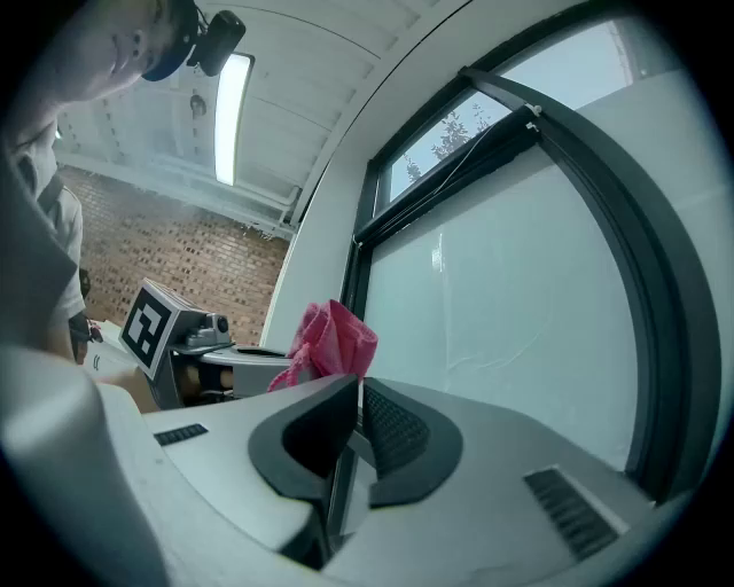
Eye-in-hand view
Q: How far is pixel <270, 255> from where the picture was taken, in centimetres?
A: 201 centimetres
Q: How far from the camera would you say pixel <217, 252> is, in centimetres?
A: 162 centimetres
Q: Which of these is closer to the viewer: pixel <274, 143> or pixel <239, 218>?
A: pixel <274, 143>
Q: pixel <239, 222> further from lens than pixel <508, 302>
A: yes
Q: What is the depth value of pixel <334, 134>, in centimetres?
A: 116 centimetres
